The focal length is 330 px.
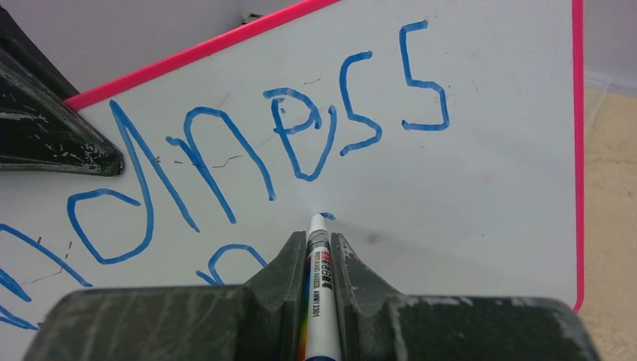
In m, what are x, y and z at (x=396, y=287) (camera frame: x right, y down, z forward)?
(0.047, 0.067, 0.212)

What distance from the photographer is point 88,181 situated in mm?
154

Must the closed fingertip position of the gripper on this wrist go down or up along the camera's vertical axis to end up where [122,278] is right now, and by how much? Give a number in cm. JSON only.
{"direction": "down", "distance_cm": 2.5}

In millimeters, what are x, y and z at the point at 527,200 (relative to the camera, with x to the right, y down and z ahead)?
(127, 10, 202)

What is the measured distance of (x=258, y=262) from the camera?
0.187 m

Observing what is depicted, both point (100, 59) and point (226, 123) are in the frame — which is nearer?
point (226, 123)

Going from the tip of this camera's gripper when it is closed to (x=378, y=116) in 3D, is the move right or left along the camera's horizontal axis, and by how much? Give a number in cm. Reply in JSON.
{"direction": "right", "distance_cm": 2.9}

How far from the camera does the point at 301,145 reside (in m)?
0.165

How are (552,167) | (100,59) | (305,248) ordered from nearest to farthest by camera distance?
(305,248) < (552,167) < (100,59)

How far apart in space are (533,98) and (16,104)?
0.792 ft

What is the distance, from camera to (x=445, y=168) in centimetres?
18.4

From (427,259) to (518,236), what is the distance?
6.4cm

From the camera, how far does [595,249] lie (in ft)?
1.025

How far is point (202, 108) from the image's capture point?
0.151m

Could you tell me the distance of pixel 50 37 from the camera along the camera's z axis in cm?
47.7

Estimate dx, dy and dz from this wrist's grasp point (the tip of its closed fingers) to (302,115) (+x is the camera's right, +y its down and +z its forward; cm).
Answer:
(-0.9, -6.0, 1.2)

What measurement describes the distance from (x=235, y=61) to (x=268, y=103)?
0.023 metres

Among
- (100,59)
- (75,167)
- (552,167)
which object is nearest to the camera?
(75,167)

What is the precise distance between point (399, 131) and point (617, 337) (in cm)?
28.2

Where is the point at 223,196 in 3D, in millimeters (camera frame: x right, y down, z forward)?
(-52, 6, 168)

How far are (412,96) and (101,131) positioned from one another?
0.149m

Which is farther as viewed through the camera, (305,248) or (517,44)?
(517,44)

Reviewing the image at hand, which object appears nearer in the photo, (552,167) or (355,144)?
(355,144)

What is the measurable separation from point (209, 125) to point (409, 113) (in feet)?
0.326

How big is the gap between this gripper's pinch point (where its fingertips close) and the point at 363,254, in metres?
0.057

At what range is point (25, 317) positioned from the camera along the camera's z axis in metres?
0.176

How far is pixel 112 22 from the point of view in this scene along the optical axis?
533mm
